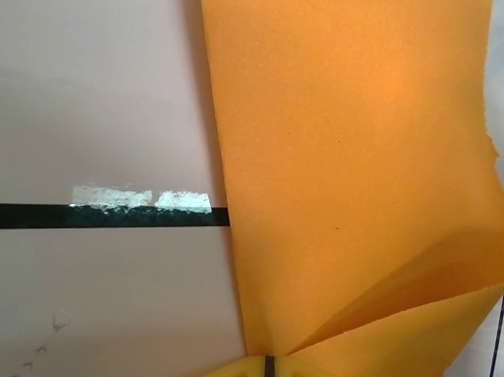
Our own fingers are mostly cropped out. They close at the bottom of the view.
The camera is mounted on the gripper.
How far away along the pointing direction is the orange sheet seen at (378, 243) from the gripper fingertips?
-> 2.7 cm
side-to-side offset of the orange sheet from fingertips
A) 3.1 cm to the left
B) 3.1 cm to the right
-> B) 3.1 cm to the right
Give the vertical distance between the gripper's pointing direction and the orange sheet in the hand-mounted camera view.
A) 2.2 cm down
B) 2.2 cm up
-> B) 2.2 cm up
